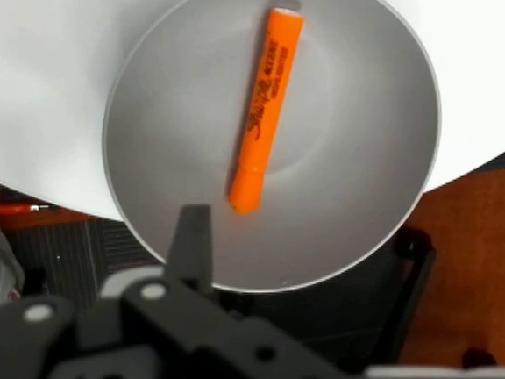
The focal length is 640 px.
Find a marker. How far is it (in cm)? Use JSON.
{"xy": [264, 110], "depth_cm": 35.4}
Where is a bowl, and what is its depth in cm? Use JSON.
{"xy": [379, 127], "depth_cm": 37.4}
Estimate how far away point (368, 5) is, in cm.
31.7
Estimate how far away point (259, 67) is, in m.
0.35
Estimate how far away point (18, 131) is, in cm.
35.6
